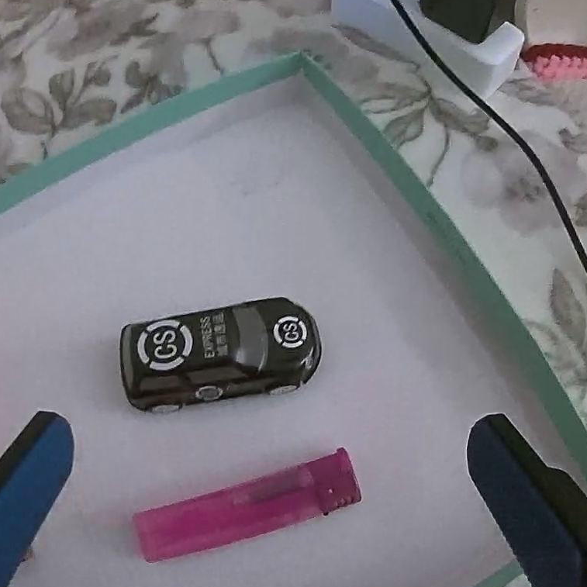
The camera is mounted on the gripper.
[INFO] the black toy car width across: 31 millimeters.
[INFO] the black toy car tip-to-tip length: 69 millimeters.
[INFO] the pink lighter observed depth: 148 millimeters.
